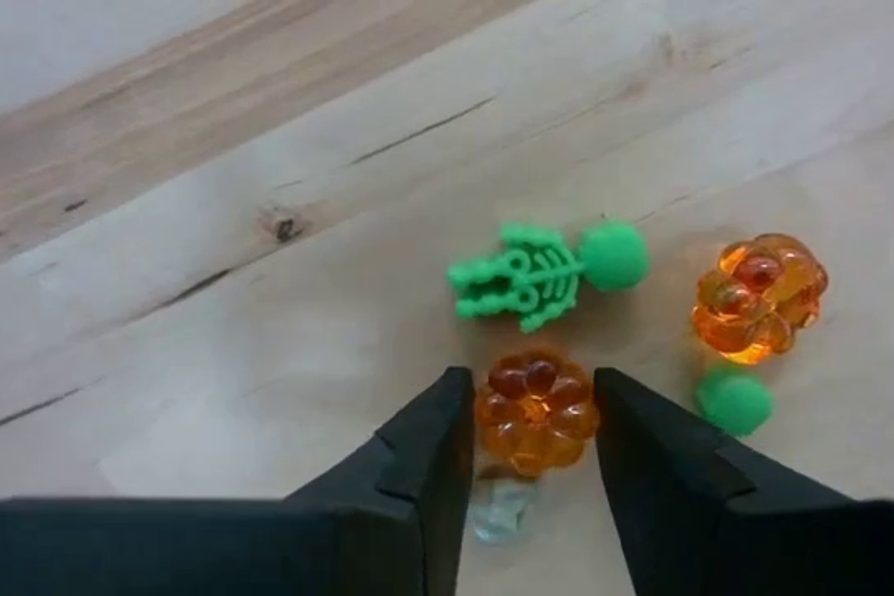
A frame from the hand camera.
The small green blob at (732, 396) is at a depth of 9 centimetres.
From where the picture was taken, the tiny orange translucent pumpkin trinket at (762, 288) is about 9 centimetres away.
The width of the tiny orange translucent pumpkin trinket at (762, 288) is 2 centimetres.
